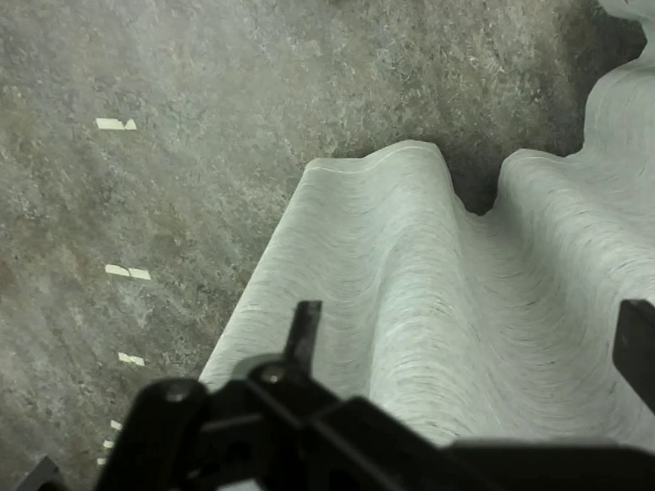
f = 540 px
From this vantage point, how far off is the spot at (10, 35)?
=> The depth is 147.9cm.
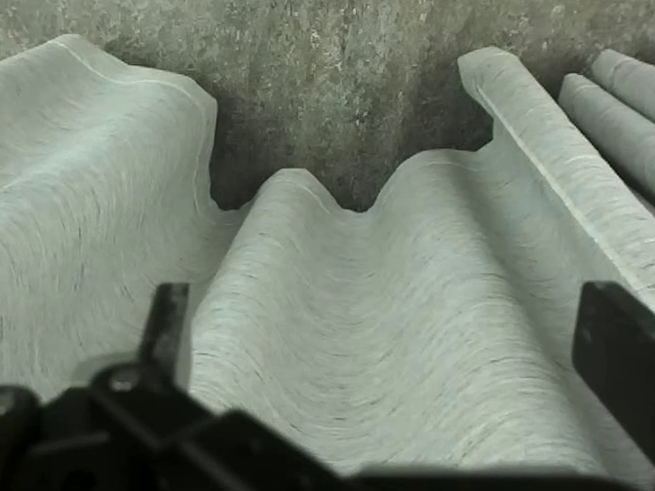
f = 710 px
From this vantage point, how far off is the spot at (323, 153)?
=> The depth is 139.0cm.
